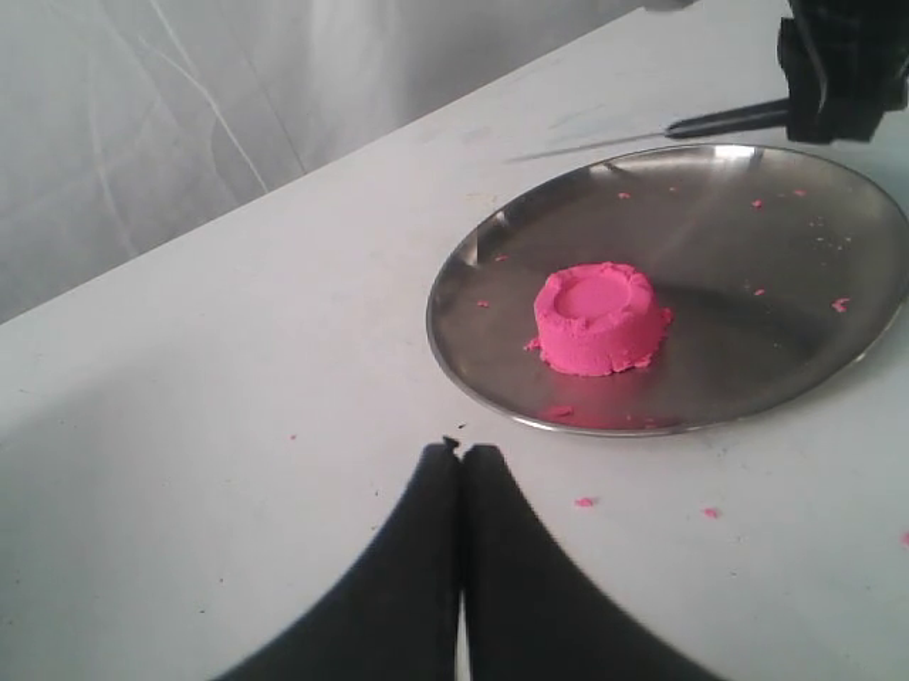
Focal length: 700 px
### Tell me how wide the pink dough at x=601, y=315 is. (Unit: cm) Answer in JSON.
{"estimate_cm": 6.8}

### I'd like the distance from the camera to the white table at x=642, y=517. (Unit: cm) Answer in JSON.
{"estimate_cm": 28.3}

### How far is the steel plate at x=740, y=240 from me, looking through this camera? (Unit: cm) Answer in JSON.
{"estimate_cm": 40.7}

